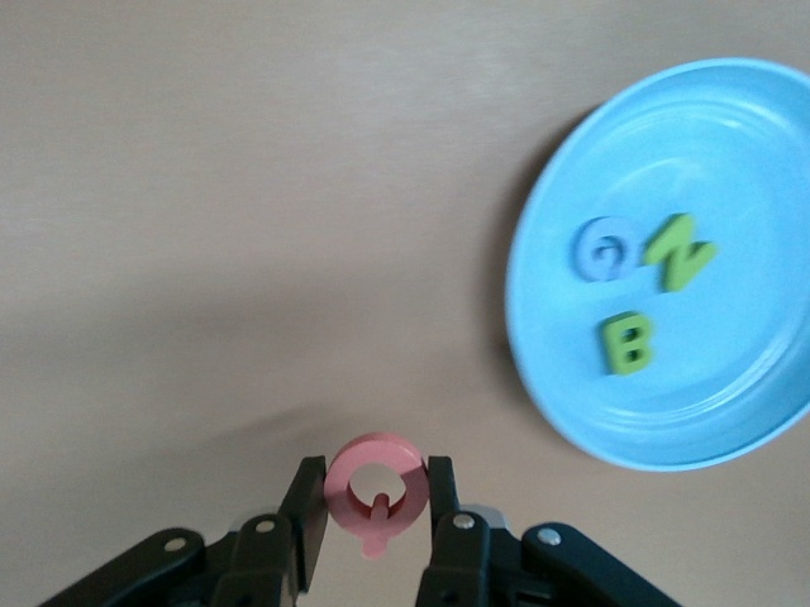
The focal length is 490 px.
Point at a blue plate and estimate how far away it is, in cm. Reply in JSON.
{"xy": [660, 271], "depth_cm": 24.8}
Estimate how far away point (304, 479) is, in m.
0.141
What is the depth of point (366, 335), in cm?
23.5
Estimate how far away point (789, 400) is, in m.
0.258
